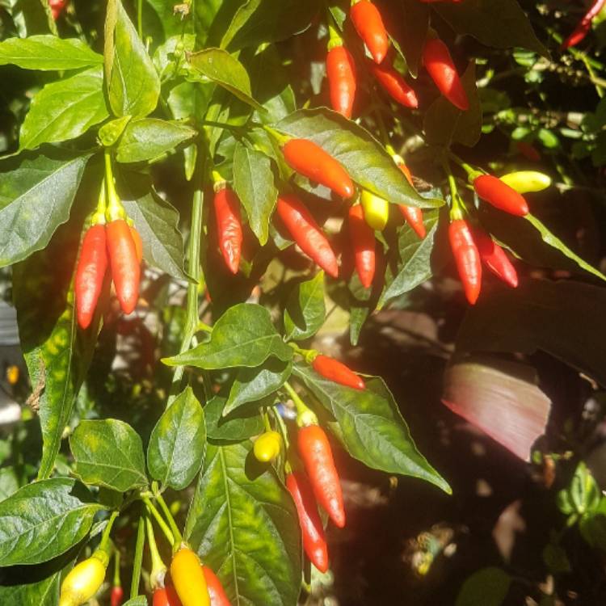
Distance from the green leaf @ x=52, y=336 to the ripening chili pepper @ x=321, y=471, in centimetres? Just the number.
11.1
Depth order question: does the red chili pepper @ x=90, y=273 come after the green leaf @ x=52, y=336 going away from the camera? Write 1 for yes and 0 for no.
0
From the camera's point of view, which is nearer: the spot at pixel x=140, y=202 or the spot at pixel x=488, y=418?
spot at pixel x=140, y=202
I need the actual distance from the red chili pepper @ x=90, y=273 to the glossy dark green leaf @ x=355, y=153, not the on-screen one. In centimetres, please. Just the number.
9.2
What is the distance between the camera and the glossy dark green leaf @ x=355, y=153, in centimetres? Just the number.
33.3
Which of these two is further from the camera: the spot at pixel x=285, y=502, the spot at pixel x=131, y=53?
spot at pixel x=285, y=502
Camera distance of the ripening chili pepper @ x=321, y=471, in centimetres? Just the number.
35.5
